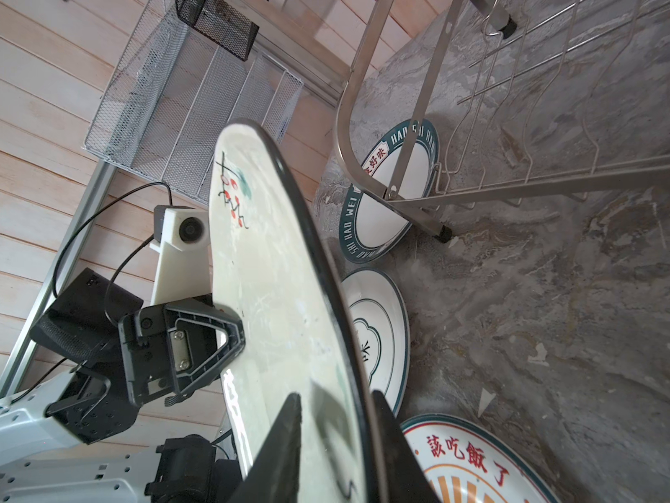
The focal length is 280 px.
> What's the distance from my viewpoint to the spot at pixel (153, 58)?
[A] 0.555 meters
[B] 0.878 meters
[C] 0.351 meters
A
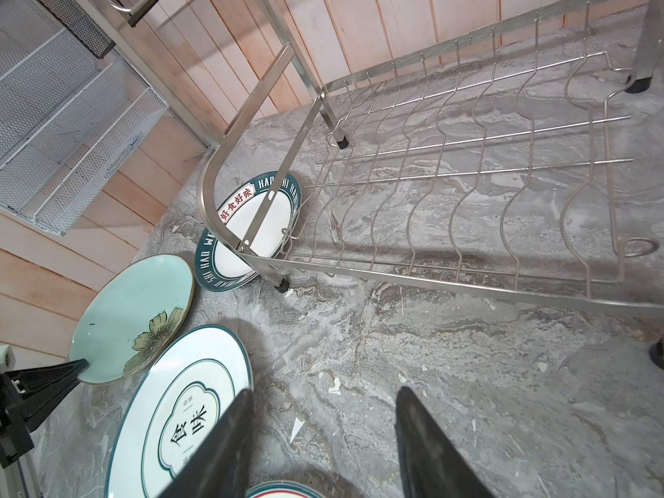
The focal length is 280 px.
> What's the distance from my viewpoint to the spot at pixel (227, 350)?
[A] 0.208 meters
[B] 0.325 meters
B
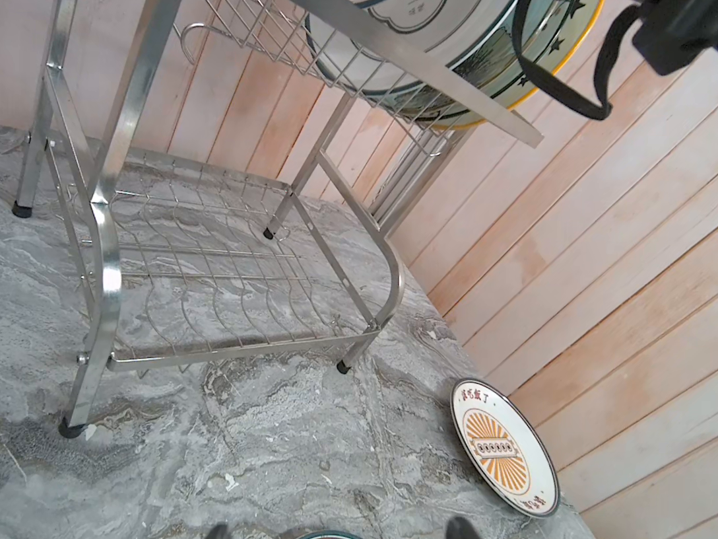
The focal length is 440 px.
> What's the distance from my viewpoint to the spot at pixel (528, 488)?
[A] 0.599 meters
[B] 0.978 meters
A
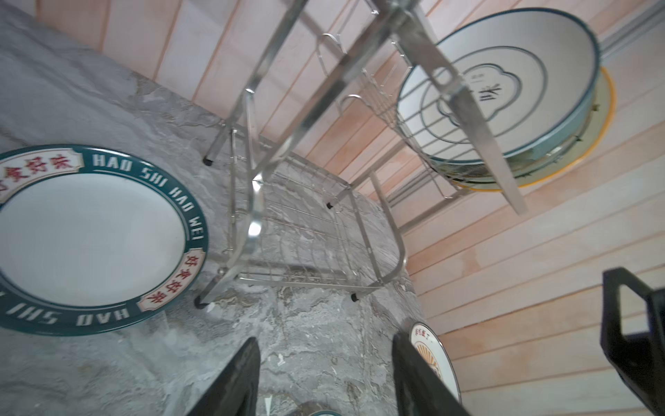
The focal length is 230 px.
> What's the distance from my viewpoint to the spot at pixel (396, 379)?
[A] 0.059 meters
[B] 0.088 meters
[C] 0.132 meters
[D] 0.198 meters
B
